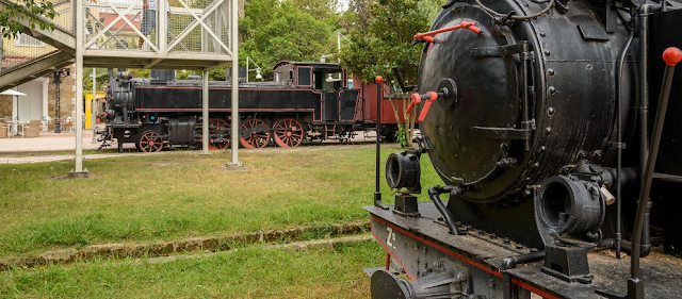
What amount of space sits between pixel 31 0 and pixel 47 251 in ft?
13.1

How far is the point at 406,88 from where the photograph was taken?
360 cm

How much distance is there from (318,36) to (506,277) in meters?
39.3

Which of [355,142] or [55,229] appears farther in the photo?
[355,142]

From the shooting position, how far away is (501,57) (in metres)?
2.54

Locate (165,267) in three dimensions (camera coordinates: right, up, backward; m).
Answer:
(-1.47, -0.99, -4.44)

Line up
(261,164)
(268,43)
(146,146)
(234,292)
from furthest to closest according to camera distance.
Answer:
(268,43), (146,146), (261,164), (234,292)

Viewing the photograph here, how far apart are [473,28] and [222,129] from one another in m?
16.4

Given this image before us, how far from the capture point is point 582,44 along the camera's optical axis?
8.14 feet

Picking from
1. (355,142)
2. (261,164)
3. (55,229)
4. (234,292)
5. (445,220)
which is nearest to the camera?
(445,220)

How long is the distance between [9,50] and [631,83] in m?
11.5

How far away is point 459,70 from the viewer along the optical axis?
9.21 ft

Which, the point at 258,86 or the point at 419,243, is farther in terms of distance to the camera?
the point at 258,86

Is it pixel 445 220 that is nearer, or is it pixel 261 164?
pixel 445 220

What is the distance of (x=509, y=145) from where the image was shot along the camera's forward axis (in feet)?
8.23

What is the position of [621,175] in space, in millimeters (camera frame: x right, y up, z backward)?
(1257, -115, -2367)

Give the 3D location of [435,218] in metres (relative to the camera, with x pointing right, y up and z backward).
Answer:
(0.59, -0.43, -3.29)

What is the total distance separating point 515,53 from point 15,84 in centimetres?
1127

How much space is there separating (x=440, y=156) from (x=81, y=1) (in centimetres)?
884

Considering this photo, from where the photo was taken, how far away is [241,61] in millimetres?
38406

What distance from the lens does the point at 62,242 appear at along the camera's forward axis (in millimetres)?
4910

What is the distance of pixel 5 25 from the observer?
6594 mm

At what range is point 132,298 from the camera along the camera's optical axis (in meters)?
3.79
